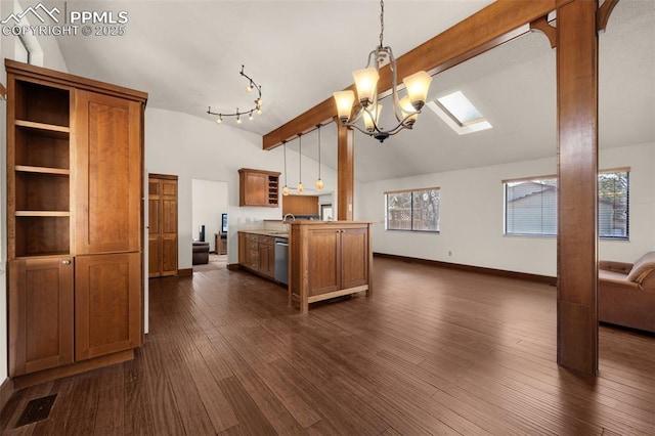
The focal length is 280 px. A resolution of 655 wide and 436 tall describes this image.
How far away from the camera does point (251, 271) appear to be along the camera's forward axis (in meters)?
5.99

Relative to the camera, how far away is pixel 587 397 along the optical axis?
1.79 meters

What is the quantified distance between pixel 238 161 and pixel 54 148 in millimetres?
4388

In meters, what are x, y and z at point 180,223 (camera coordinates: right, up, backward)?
(-3.04, -0.12, -5.70)

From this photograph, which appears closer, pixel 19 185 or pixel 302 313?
pixel 19 185

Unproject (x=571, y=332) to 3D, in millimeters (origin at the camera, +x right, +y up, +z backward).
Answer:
(1883, -880, -2125)

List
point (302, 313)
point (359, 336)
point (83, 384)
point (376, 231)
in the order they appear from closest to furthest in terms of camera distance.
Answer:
point (83, 384) → point (359, 336) → point (302, 313) → point (376, 231)

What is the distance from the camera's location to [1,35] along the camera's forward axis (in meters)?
1.80

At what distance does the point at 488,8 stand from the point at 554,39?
742 millimetres

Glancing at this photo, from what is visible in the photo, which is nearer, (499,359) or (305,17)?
(499,359)

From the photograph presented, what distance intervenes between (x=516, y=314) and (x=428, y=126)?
3393 mm

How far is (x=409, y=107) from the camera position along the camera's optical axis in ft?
8.91

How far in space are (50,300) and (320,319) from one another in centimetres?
233

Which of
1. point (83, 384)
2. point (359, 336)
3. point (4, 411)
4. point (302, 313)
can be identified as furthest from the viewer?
point (302, 313)

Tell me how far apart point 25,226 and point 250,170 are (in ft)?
14.7

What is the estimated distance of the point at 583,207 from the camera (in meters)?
2.06

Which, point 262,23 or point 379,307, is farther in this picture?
point 379,307

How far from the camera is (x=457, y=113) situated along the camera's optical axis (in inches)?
194

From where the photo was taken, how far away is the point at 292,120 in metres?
5.80

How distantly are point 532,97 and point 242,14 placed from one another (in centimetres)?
387

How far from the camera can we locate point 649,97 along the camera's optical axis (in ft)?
11.2

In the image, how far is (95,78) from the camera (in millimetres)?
4359

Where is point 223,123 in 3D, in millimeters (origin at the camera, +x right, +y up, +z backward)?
(-2389, 2177, -6336)
